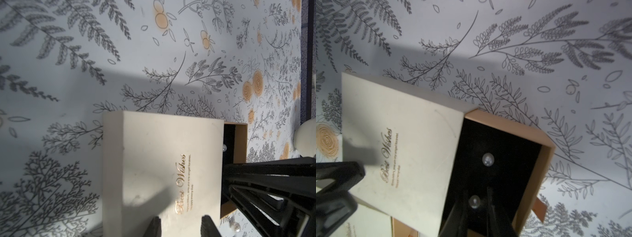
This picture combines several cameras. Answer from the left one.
What's the fingertip-to-target distance if the target is the drawer-style jewelry box at pixel column 161, row 176? Round it.
3 centimeters
